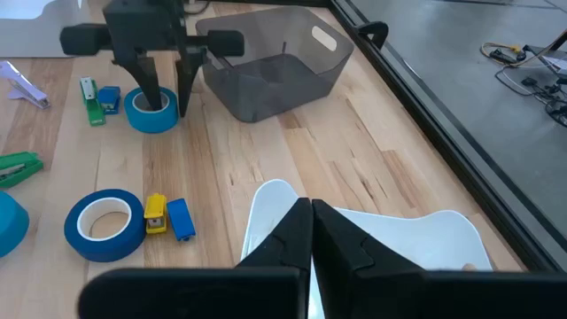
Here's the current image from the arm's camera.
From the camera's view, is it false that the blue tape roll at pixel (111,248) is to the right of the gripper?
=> Yes
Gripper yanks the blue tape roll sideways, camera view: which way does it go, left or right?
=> Right
